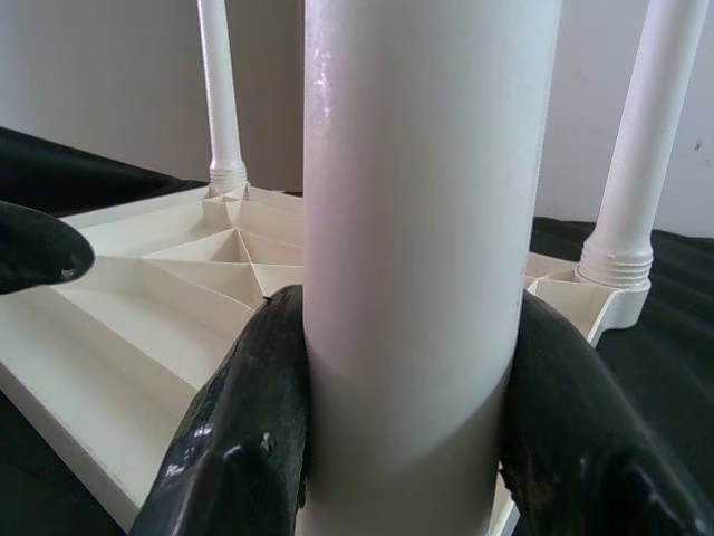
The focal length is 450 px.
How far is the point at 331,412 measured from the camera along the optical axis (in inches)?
2.71

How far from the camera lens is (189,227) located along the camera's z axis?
1.739ft

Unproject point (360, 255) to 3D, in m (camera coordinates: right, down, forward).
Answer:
(0.001, -0.001, 0.061)

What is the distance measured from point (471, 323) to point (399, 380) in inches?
0.50

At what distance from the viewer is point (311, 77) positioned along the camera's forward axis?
0.063m

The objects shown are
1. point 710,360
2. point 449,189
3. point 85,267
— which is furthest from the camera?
point 710,360

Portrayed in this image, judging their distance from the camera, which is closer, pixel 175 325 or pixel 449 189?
pixel 449 189

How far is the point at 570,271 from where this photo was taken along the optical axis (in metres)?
0.336

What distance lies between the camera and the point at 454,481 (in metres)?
0.070

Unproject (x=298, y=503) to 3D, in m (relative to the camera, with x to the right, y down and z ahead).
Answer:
(-0.009, 0.037, 0.069)

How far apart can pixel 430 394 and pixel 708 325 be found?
0.400m

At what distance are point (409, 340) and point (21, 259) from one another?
0.124 metres

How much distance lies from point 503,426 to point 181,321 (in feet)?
0.995

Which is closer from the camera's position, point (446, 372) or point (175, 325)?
point (446, 372)

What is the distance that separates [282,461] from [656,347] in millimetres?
352

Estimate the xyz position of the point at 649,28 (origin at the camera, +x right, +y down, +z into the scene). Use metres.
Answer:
(0.182, -0.146, 0.277)

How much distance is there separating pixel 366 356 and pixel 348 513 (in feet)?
0.095

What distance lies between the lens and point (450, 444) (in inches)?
2.63

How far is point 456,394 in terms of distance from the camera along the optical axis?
65 mm

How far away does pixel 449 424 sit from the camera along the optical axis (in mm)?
66

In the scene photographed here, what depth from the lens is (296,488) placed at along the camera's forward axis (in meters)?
0.063

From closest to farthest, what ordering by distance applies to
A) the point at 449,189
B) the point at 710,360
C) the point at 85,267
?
1. the point at 449,189
2. the point at 85,267
3. the point at 710,360

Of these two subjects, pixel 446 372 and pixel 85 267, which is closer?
pixel 446 372
